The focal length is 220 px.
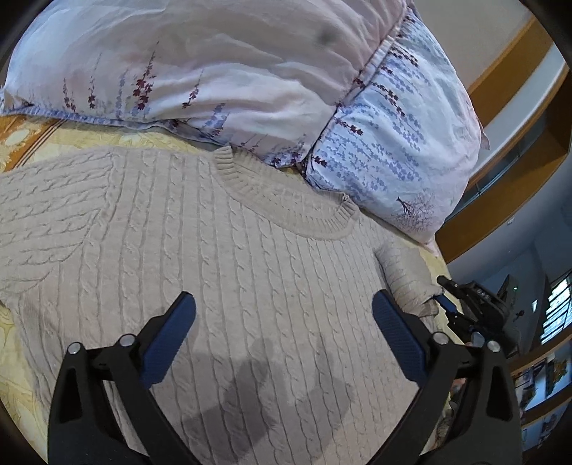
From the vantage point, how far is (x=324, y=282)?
21.5cm

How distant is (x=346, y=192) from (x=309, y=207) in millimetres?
74

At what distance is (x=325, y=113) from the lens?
0.261 m

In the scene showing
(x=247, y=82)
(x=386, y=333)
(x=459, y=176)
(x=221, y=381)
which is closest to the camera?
(x=386, y=333)

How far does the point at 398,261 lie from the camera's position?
273 mm

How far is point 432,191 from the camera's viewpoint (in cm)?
33.0

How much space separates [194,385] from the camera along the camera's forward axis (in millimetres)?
103

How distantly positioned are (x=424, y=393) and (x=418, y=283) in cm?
26.1

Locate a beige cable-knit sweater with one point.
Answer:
(222,258)

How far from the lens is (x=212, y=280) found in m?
0.153

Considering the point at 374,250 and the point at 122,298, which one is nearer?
the point at 122,298

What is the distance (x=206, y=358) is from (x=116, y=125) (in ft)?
0.844

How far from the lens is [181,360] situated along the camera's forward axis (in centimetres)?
10.8

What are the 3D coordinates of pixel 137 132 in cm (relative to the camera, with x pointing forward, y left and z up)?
(18.5, 16.5, 11.4)

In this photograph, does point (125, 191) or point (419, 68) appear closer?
point (125, 191)

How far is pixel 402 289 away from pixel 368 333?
3.40 inches

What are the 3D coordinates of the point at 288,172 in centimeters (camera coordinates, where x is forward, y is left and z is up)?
(30.2, -0.5, 8.8)

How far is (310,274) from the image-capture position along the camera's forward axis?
0.210m
